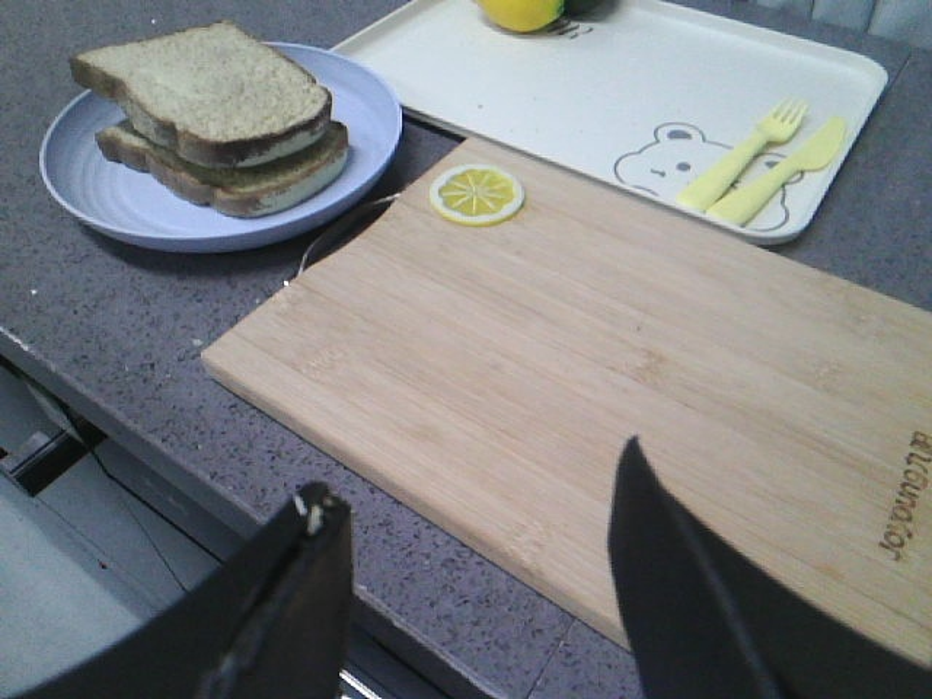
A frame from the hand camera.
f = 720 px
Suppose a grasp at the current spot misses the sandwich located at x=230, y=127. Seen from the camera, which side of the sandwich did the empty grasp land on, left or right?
Right
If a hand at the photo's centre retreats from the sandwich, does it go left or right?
Right
